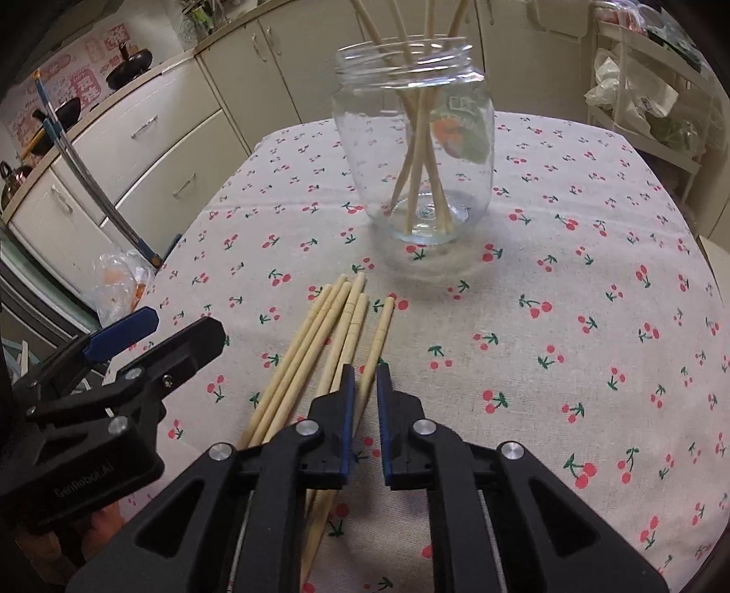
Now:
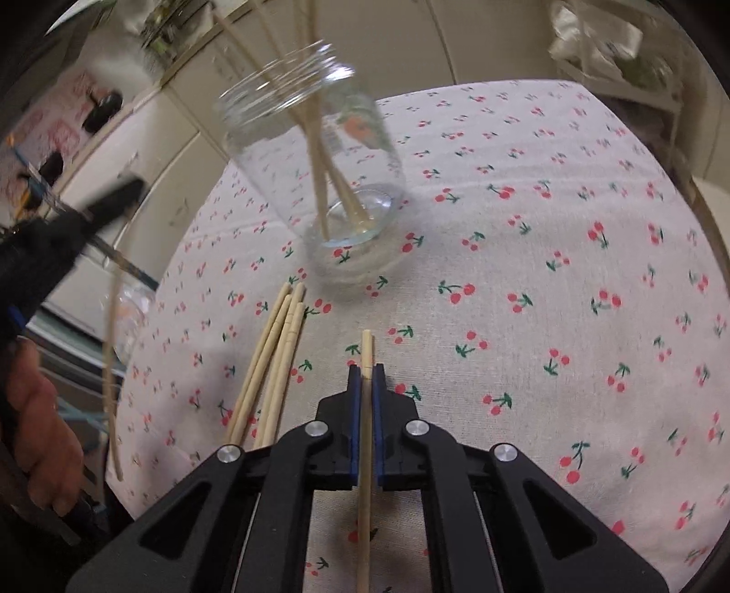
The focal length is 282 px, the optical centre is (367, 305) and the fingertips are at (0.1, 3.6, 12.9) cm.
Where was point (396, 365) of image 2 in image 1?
[483, 370]
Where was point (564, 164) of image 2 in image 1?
[615, 208]
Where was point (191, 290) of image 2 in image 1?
[216, 261]
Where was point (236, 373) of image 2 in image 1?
[280, 363]
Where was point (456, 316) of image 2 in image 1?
[536, 329]
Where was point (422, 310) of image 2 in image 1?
[505, 319]
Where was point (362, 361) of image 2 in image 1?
[446, 363]
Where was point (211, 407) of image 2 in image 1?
[239, 398]
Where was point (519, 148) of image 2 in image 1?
[578, 186]
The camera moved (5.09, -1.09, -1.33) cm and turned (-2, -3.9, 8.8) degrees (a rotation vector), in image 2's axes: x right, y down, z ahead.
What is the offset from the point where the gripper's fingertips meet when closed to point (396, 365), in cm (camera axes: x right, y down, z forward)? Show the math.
Same point in image 1: (483, 370)
Lens distortion: too large to triangulate
Estimated depth: about 12.8 cm
Right of the camera = (x - centre x) * depth / focal length = (396 - 367) * 12.8 / 282 = 1.3 cm
Down from the camera = (y - centre y) * depth / focal length = (365 - 305) * 12.8 / 282 = 2.7 cm
From the fingertips = (right, down, depth) - fingertips = (1.3, 2.7, 12.8) - (0.1, 3.6, 12.9) = (1.2, -0.9, -0.1) cm
Between the fingers? yes
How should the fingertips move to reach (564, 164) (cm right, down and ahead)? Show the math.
Same point in image 1: (615, 208)
Lens distortion: too large to triangulate
Estimated depth: about 14.1 cm
Right of the camera: about 13.7 cm
Down from the camera: about -9.8 cm
From the fingertips = (right, down, depth) - fingertips = (13.7, -9.8, 14.1) - (0.1, 3.6, 12.9) = (13.6, -13.4, 1.2) cm
Between the fingers? no
